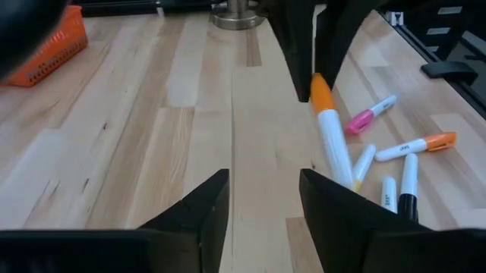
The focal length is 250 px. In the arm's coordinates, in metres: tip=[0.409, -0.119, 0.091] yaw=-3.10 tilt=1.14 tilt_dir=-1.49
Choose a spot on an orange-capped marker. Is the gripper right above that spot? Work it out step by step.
Orange-capped marker: pixel (434, 142)
Where the gripper would land: (269, 261)
Error right in the picture ≈ 0.165 m
Error up in the picture ≈ 0.100 m
Picture right, in the arm's axes = (cos(yaw), sin(yaw)) = (cos(-3.10), sin(-3.10)) = (-0.999, -0.042)
Picture up, in the arm's axes = (-sin(yaw), cos(yaw)) = (0.042, -0.999)
Move = error right * picture right + error up * picture up = 0.165 * (-0.999, -0.042) + 0.100 * (0.042, -0.999) = (-0.161, -0.107) m
Goal = tip + move = (0.409, -0.119) + (-0.161, -0.107) = (0.248, -0.226) m
Length of the move = sqrt((-0.161)^2 + (-0.107)^2) = 0.193 m
Lined up (within 0.02 m)? 0.193 >= 0.02, so no
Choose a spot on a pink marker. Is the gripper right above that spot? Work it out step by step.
Pink marker: pixel (361, 120)
Where the gripper would land: (269, 261)
Error right in the picture ≈ 0.106 m
Error up in the picture ≈ 0.133 m
Picture right, in the arm's axes = (cos(yaw), sin(yaw)) = (cos(-3.10), sin(-3.10)) = (-0.999, -0.042)
Picture up, in the arm's axes = (-sin(yaw), cos(yaw)) = (0.042, -0.999)
Move = error right * picture right + error up * picture up = 0.106 * (-0.999, -0.042) + 0.133 * (0.042, -0.999) = (-0.100, -0.137) m
Goal = tip + move = (0.409, -0.119) + (-0.100, -0.137) = (0.309, -0.256) m
Length of the move = sqrt((-0.100)^2 + (-0.137)^2) = 0.170 m
Lined up (within 0.02 m)? 0.170 >= 0.02, so no
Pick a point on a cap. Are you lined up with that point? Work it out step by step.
Cap: pixel (321, 97)
Where the gripper would land: (269, 261)
Error right in the picture ≈ 0.037 m
Error up in the picture ≈ 0.063 m
Picture right, in the arm's axes = (cos(yaw), sin(yaw)) = (cos(-3.10), sin(-3.10)) = (-0.999, -0.042)
Picture up, in the arm's axes = (-sin(yaw), cos(yaw)) = (0.042, -0.999)
Move = error right * picture right + error up * picture up = 0.037 * (-0.999, -0.042) + 0.063 * (0.042, -0.999) = (-0.034, -0.064) m
Goal = tip + move = (0.409, -0.119) + (-0.034, -0.064) = (0.375, -0.183) m
Length of the move = sqrt((-0.034)^2 + (-0.064)^2) = 0.072 m
Lined up (within 0.02 m)? 0.072 >= 0.02, so no
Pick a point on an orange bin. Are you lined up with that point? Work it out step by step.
Orange bin: pixel (66, 42)
Where the gripper would land: (269, 261)
Error right in the picture ≈ -0.288 m
Error up in the picture ≈ 0.302 m
Picture right, in the arm's axes = (cos(yaw), sin(yaw)) = (cos(-3.10), sin(-3.10)) = (-0.999, -0.042)
Picture up, in the arm's axes = (-sin(yaw), cos(yaw)) = (0.042, -0.999)
Move = error right * picture right + error up * picture up = -0.288 * (-0.999, -0.042) + 0.302 * (0.042, -0.999) = (0.300, -0.290) m
Goal = tip + move = (0.409, -0.119) + (0.300, -0.290) = (0.709, -0.409) m
Length of the move = sqrt(0.300^2 + (-0.290)^2) = 0.417 m
Lined up (within 0.02 m)? 0.417 >= 0.02, so no
